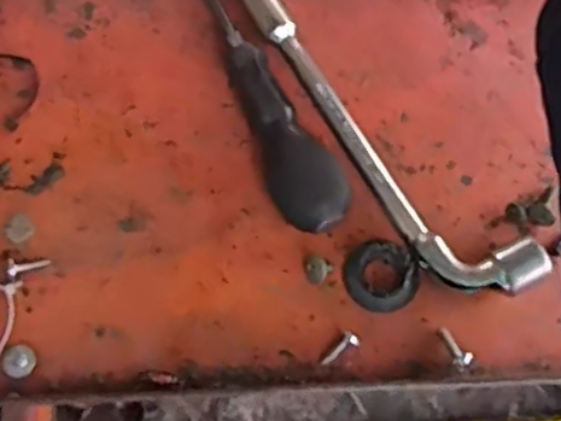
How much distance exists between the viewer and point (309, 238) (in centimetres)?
41.1

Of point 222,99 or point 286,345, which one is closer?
point 286,345

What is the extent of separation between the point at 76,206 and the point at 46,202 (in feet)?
0.05

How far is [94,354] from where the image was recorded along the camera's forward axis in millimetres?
387

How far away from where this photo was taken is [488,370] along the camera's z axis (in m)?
0.39

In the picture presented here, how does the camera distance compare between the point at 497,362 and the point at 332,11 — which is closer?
the point at 497,362

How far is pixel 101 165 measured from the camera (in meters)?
0.42

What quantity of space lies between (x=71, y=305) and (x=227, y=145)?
11.3 centimetres

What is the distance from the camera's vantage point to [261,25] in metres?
0.43

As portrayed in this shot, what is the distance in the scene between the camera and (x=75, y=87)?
1.420 feet

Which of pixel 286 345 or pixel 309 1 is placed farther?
pixel 309 1

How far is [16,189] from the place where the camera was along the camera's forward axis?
409 millimetres

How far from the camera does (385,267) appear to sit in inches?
15.99

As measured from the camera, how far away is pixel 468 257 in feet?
1.34

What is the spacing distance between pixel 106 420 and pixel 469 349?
0.47 meters

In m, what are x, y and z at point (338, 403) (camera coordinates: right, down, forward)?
(0.054, 0.183, 0.800)

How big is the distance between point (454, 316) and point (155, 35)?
21.5 centimetres

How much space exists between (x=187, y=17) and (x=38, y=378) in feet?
0.67

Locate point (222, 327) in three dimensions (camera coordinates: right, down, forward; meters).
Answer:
(-0.028, 0.055, 0.393)

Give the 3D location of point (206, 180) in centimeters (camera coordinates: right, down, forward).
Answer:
(-3.8, -1.6, 41.9)

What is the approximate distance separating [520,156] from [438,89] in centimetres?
5.5
